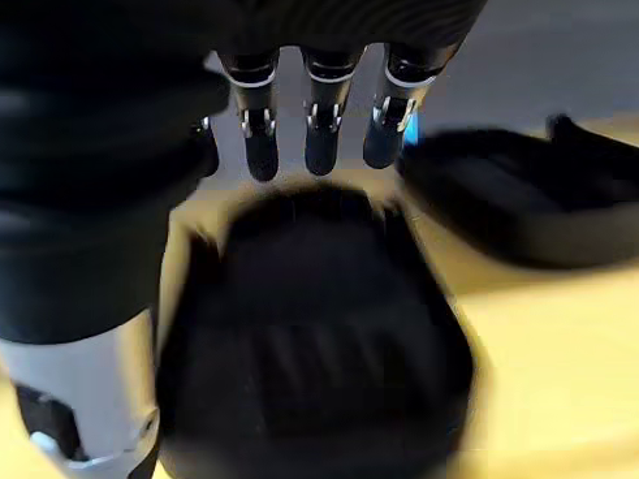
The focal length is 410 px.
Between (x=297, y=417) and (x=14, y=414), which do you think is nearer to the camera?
(x=297, y=417)

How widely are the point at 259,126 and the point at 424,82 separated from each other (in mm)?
67

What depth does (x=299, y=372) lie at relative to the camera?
0.163 m

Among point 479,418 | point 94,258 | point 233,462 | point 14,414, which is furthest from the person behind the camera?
point 14,414

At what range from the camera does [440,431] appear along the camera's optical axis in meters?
0.143

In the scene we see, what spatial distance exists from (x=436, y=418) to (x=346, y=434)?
32 millimetres

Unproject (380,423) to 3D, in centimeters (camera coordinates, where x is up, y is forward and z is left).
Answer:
(-6.5, 14.5, -2.1)

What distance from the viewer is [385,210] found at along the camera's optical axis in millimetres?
268

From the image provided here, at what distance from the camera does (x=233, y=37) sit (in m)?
0.072

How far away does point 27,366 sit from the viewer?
0.063 m

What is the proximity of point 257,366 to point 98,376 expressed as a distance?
10.4cm

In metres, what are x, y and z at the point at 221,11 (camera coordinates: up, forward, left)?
(0.032, 0.057, 0.014)

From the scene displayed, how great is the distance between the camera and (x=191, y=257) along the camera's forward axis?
0.753 ft

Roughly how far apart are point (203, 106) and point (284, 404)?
12.3 cm

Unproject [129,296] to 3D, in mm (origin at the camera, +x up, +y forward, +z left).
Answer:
(-9, 63, 30)

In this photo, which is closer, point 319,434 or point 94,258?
point 94,258

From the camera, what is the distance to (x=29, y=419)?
6.9cm

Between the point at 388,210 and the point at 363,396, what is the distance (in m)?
0.140

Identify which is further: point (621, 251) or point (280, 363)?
point (621, 251)

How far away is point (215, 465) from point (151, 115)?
130 millimetres

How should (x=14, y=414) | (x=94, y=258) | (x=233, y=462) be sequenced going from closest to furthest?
1. (x=94, y=258)
2. (x=233, y=462)
3. (x=14, y=414)

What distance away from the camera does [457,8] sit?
0.277ft

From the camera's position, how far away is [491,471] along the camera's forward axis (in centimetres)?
16.5
